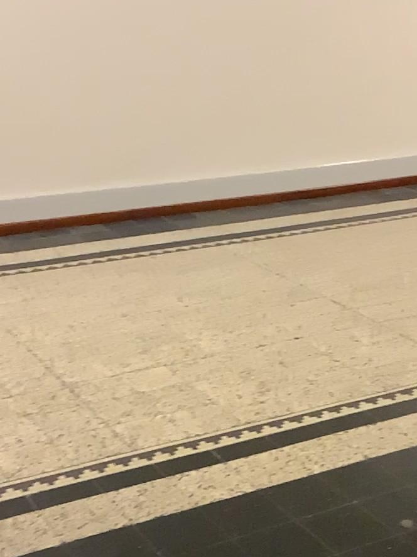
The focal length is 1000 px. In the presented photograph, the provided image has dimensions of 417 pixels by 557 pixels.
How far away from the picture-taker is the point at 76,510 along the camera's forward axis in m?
2.78

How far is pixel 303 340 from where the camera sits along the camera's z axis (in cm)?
403

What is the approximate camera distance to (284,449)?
3143 millimetres

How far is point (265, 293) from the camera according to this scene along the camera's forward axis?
4.57 metres

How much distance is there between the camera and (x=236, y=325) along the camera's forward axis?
165 inches

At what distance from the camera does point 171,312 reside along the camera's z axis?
14.3ft

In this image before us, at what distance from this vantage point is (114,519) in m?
2.73
